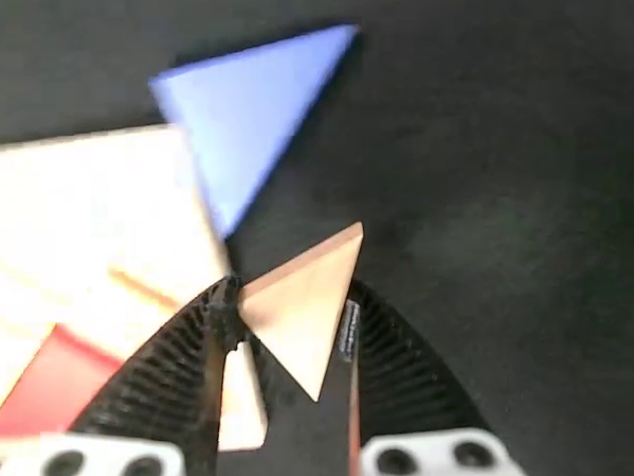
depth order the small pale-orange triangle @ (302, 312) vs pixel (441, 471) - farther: The small pale-orange triangle @ (302, 312)
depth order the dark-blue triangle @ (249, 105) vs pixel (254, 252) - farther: Pixel (254, 252)
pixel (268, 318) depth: 120 mm
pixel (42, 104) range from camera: 129 mm
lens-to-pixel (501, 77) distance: 122 mm
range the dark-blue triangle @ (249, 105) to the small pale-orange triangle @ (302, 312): 53 mm
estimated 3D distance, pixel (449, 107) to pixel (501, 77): 14 mm
